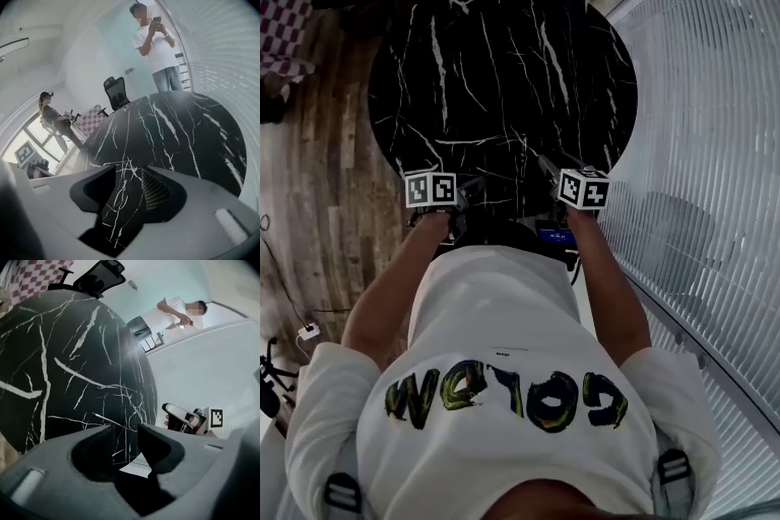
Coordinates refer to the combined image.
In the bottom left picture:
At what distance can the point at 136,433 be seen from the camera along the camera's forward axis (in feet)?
0.84

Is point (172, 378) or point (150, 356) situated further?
point (150, 356)

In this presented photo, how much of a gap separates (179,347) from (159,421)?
775 millimetres

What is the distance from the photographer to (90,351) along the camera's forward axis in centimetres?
18.5

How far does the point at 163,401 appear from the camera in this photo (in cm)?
61.7

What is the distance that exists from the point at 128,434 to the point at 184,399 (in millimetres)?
530

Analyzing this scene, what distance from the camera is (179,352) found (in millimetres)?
673

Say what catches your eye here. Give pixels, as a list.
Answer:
- thin wire-framed glasses (104,418)

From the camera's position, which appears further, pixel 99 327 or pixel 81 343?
pixel 99 327

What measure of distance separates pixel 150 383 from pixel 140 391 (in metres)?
0.19

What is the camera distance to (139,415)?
0.30m

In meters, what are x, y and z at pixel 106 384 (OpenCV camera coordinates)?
(-0.065, -0.016, 0.207)

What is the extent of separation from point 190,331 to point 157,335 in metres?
2.00

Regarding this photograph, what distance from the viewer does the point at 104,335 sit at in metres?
0.25

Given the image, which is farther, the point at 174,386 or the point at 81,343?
the point at 174,386

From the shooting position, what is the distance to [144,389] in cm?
41.6

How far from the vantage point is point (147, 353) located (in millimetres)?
915

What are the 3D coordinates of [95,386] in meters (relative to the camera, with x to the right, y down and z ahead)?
(-0.083, -0.008, 0.177)
